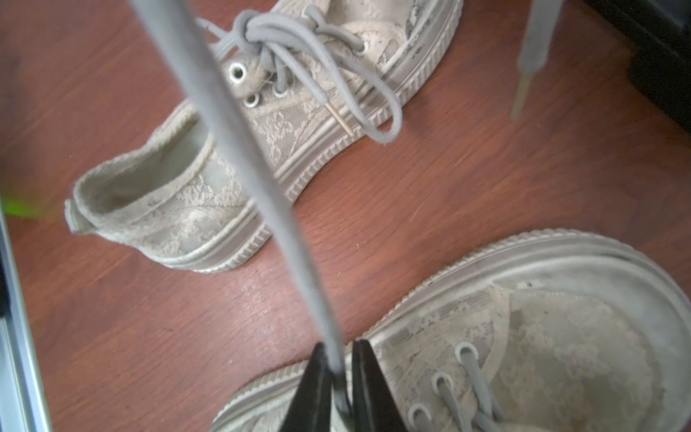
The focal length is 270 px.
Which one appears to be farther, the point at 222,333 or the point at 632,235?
the point at 222,333

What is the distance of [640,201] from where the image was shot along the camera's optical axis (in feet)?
0.49

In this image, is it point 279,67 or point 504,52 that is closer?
point 279,67

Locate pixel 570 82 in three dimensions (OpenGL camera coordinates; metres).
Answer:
(0.134, 0.074, -0.159)

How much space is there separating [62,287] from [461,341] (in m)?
0.29

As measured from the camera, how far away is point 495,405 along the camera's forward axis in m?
0.11

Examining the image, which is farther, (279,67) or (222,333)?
(222,333)

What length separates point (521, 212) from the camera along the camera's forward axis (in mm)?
159

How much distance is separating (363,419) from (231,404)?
11.5cm

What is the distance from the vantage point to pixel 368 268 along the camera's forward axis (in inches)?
6.76

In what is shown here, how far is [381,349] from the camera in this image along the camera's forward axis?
0.397 feet

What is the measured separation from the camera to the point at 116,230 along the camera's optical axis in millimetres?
120

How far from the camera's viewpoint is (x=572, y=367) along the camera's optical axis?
11.3cm

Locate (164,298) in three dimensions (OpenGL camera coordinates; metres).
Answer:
(-0.130, -0.054, -0.198)

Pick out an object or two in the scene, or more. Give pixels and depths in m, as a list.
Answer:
- bow [263, 45]: 0.118 m

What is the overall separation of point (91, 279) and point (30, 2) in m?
0.28

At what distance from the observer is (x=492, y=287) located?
0.12 m
